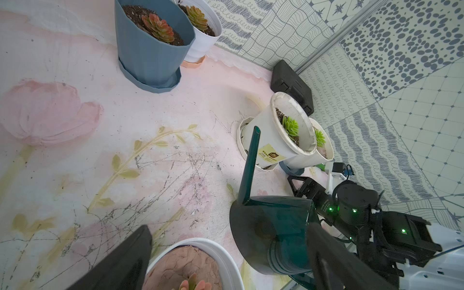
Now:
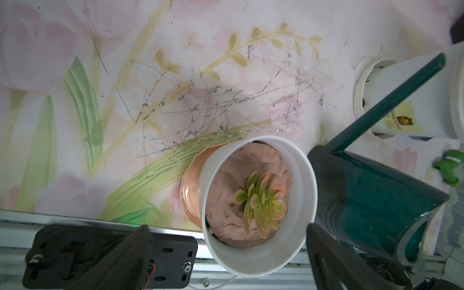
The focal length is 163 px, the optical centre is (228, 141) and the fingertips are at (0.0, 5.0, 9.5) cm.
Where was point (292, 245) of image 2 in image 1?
out of view
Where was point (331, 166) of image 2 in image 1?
[252, 215]
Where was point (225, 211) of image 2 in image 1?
out of view
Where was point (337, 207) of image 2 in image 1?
[275, 247]
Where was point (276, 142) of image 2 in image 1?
[188, 242]
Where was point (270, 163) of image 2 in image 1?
[188, 263]
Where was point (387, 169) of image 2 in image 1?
[286, 199]
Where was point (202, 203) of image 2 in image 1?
out of view
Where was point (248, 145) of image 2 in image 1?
[158, 263]
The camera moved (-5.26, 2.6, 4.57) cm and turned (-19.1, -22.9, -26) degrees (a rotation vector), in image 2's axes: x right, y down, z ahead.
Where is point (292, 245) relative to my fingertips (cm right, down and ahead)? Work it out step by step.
In image 1: out of view, so can't triangulate
Depth by eye ≈ 18.0 cm
Right of the camera ≈ 7.1 cm
Down from the camera ≈ 10.8 cm
Offset = (right, down, depth) - fingertips = (7.1, 10.8, 18.0) - (0.0, 5.0, 9.5) = (7.1, 5.8, 8.5) cm
Between the fingers? no
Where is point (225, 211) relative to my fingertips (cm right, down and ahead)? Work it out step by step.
In image 1: out of view, so can't triangulate
Depth by eye ≈ 17.9 cm
Right of the camera ≈ -0.4 cm
Down from the camera ≈ 7.3 cm
Offset = (right, down, depth) - fingertips = (-0.4, 7.3, 17.9) - (0.0, 5.0, 9.5) = (-0.4, 2.3, 8.4) cm
Between the fingers? no
